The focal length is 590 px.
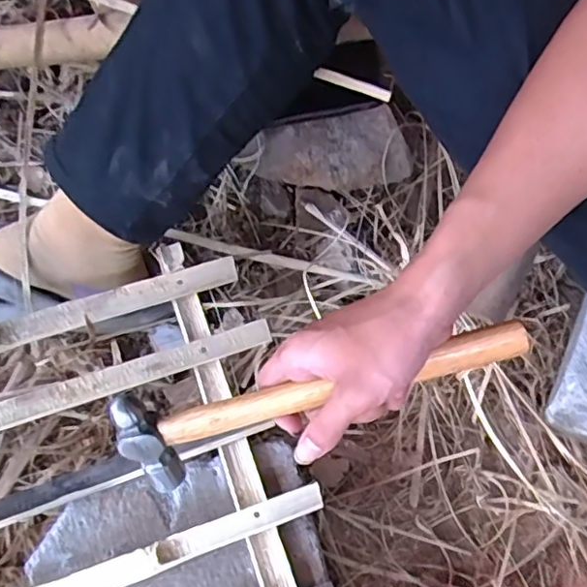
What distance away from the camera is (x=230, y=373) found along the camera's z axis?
0.556m

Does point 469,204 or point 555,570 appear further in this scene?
point 555,570

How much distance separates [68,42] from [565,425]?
1.901 ft

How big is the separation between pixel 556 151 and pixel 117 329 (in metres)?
0.439

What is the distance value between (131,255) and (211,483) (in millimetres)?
231

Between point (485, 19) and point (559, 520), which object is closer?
point (485, 19)

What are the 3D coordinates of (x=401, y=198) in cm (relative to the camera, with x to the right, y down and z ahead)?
(12.5, -10.7, 67.2)

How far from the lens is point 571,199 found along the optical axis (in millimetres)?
335

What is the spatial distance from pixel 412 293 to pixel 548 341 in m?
0.302

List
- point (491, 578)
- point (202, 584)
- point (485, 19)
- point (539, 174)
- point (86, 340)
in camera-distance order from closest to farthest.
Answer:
point (539, 174)
point (485, 19)
point (202, 584)
point (491, 578)
point (86, 340)

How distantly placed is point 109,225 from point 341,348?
285 mm

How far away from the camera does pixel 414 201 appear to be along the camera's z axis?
0.682 metres

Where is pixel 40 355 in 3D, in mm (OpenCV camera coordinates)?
(-240, 61, 600)

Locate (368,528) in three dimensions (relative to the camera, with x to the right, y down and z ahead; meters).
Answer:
(0.069, 0.213, 0.521)

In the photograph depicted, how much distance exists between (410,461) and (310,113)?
36.5cm

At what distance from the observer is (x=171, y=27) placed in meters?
0.441

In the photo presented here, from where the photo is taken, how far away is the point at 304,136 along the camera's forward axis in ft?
2.073

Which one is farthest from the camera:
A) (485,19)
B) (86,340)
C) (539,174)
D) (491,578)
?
(86,340)

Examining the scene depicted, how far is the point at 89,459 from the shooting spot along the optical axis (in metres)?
0.538

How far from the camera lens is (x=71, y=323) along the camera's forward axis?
1.752 feet

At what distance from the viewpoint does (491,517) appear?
0.513m

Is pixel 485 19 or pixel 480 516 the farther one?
pixel 480 516

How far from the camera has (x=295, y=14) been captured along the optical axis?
0.420m
